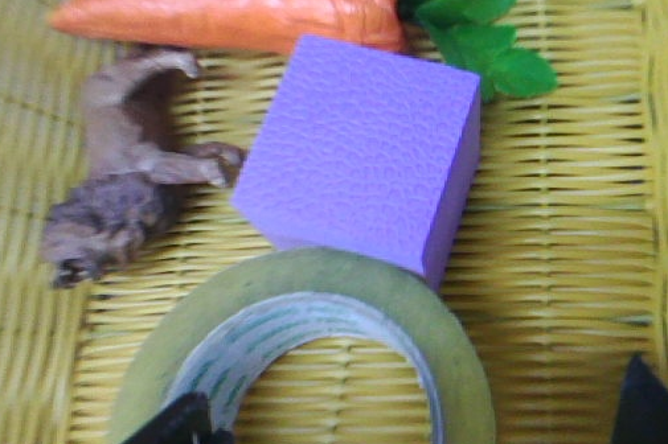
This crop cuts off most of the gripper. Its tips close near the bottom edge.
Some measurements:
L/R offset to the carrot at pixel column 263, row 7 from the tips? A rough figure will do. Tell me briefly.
Approximately 2 inches to the left.
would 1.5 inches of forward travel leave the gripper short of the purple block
yes
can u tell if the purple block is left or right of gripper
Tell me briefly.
My answer: left.
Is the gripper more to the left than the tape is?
no
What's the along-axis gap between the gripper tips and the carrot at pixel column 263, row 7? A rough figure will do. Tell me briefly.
Still 6 inches.
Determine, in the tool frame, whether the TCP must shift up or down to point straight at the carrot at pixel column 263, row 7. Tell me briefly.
Move the gripper up.
